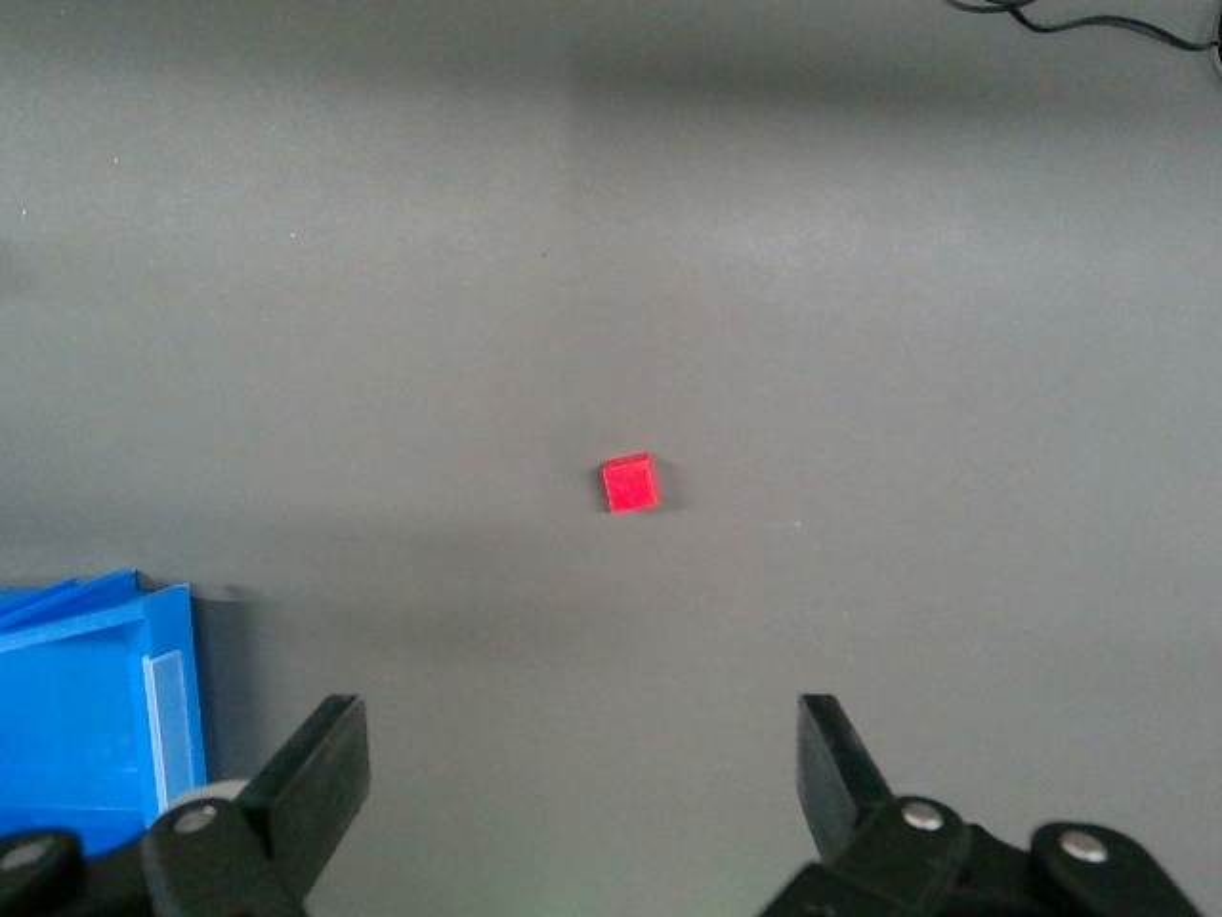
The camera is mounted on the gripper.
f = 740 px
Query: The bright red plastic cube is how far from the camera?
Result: about 573 mm
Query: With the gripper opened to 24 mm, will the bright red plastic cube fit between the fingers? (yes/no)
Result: no
